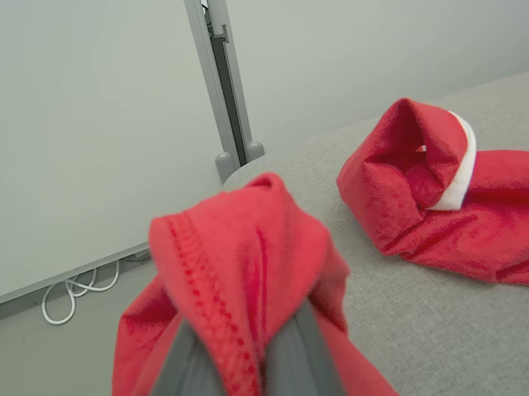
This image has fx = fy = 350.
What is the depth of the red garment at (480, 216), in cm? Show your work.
Physical span ~ 9.9 cm
Opposite edges: (464, 275), (498, 151)
Span in pixels = sqrt((498 - 464)**2 + (275 - 151)**2) = 129 px
Depth = focal length * physical span / span in pixels = 350 * 9.9 / 129 = 26.9 cm
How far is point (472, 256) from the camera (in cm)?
24.6
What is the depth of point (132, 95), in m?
0.689
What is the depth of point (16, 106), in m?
0.628
